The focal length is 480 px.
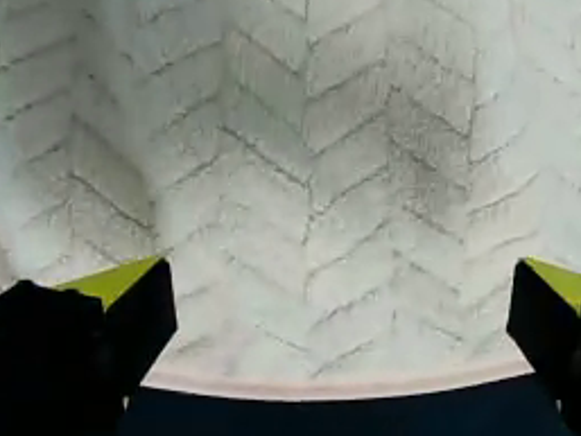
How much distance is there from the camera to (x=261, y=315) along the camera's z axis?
14.5 cm

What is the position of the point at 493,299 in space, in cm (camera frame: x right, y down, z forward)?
(6.6, 2.9, 14.7)

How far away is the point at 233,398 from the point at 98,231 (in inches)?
2.68

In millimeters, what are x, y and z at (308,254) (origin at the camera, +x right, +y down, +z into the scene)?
(5, 11, 143)

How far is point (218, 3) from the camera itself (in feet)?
0.447

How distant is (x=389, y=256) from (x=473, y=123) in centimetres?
5.0

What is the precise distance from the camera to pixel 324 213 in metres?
0.142

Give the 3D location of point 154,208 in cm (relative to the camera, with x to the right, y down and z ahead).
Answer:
(-4.1, -0.2, 14.1)

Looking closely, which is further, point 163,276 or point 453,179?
point 453,179

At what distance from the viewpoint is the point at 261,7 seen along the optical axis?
137 millimetres

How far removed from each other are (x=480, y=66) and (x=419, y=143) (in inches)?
1.33

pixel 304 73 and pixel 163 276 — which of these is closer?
pixel 163 276

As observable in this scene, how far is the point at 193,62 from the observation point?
138 mm

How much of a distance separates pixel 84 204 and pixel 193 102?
4.7 centimetres

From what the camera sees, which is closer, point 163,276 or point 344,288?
point 163,276

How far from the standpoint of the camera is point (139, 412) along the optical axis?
6.00 inches

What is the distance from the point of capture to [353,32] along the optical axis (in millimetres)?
139

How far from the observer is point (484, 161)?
0.470ft

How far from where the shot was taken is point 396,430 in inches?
6.12

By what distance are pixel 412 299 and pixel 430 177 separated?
0.039m

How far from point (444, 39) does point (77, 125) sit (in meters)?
0.121
